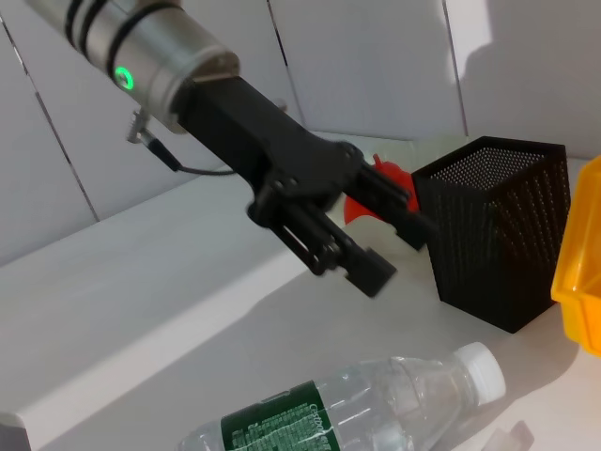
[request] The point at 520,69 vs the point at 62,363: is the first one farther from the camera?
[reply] yes
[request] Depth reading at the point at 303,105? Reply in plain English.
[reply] By my estimate, the point at 303,105 is 103.7 cm from the camera.
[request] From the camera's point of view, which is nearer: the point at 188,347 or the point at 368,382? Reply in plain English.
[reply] From the camera's viewpoint, the closer of the point at 188,347 and the point at 368,382 is the point at 368,382.
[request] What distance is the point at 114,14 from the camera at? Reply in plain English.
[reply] The point at 114,14 sits 30.2 cm from the camera.
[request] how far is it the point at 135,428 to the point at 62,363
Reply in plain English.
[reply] The distance of the point at 135,428 from the point at 62,363 is about 15.7 cm.
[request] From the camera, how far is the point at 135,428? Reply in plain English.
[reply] Along the camera's viewing axis, the point at 135,428 is 41.2 cm out.
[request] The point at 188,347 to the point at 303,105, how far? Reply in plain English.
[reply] The distance separating the point at 188,347 and the point at 303,105 is roughly 64.3 cm.
